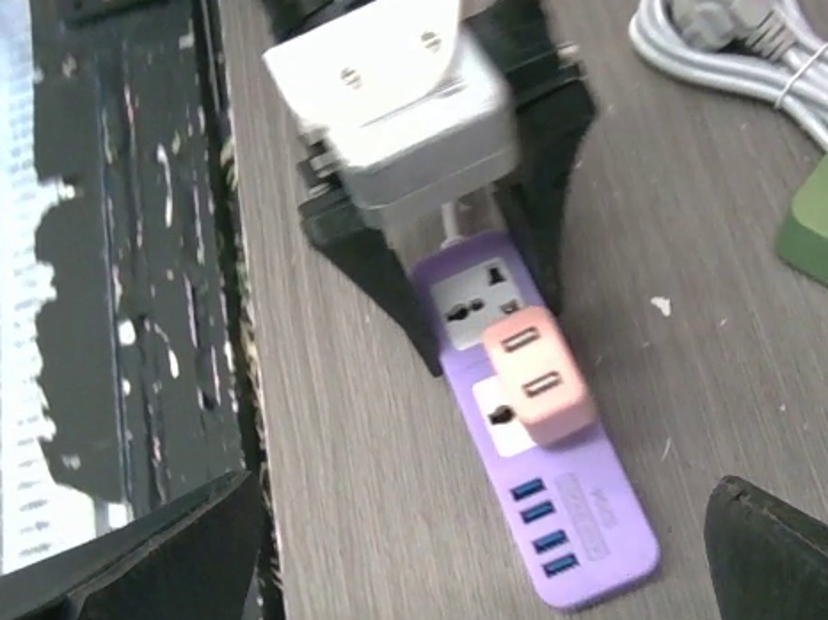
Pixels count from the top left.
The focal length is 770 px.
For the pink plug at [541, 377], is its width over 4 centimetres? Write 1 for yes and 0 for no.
0

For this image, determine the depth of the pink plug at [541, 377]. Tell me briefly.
Roughly 25.9 centimetres from the viewpoint.

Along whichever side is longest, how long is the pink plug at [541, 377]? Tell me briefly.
Best guess, 4.7 centimetres.

